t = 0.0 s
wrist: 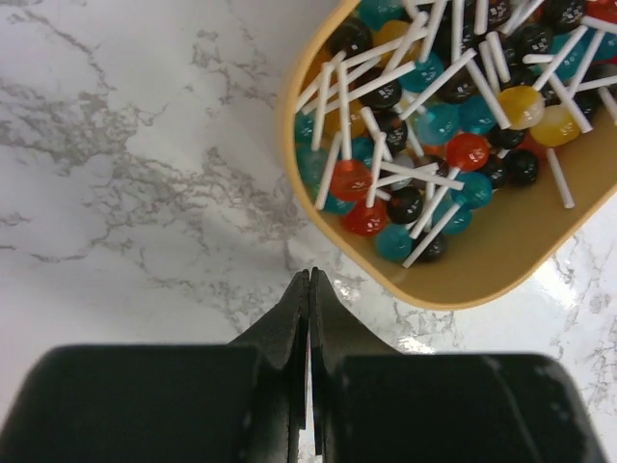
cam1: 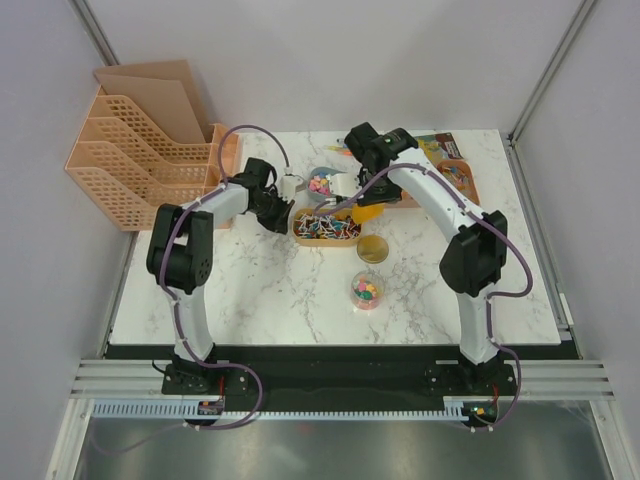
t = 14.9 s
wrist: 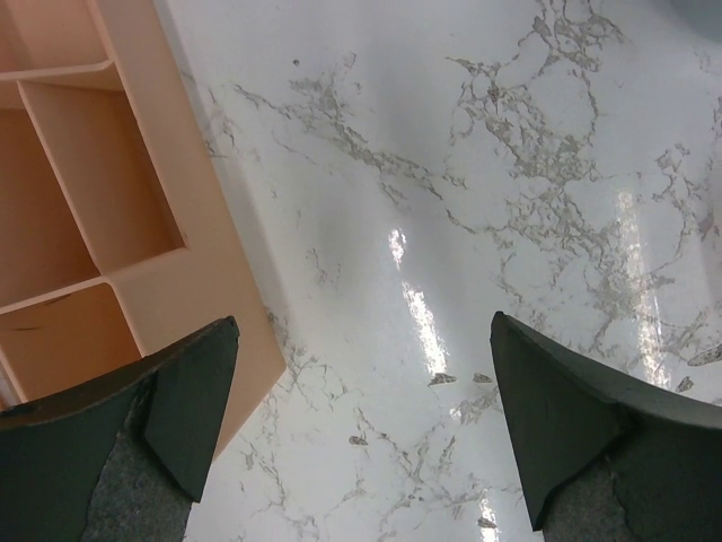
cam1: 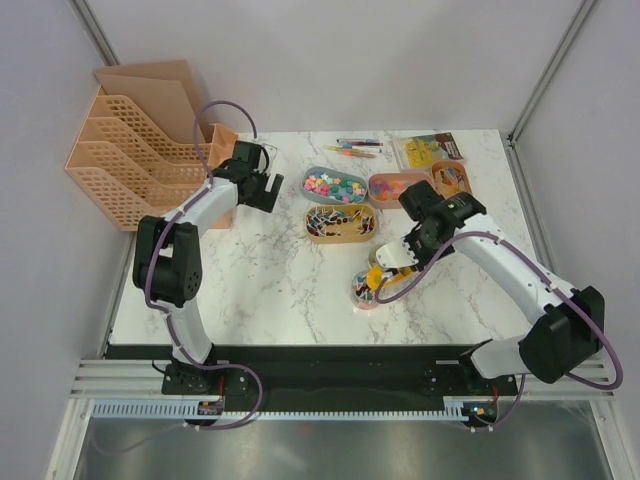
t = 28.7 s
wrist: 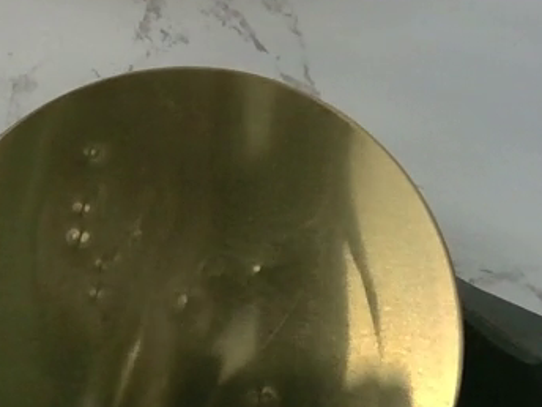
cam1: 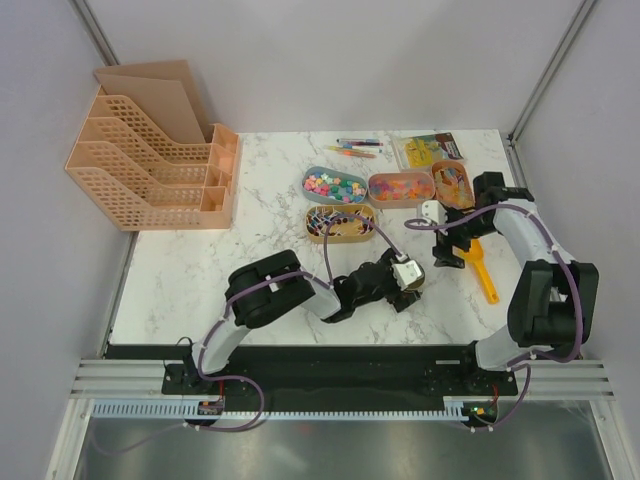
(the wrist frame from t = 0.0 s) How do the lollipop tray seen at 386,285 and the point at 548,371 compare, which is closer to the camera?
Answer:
the point at 548,371
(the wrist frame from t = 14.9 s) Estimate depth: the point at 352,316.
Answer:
23.1 centimeters
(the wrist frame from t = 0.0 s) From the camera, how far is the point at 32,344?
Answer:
14.4 centimeters
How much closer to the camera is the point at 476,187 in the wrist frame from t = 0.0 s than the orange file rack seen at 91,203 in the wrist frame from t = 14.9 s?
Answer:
4.7 centimeters
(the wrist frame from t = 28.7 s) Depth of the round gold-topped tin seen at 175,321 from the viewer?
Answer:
8.4 centimeters
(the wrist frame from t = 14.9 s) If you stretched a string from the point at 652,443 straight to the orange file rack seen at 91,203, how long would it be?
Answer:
20.4 centimeters
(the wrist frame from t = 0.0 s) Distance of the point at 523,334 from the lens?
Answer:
19.5 centimeters
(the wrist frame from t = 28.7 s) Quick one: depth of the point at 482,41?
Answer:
18.3 centimeters
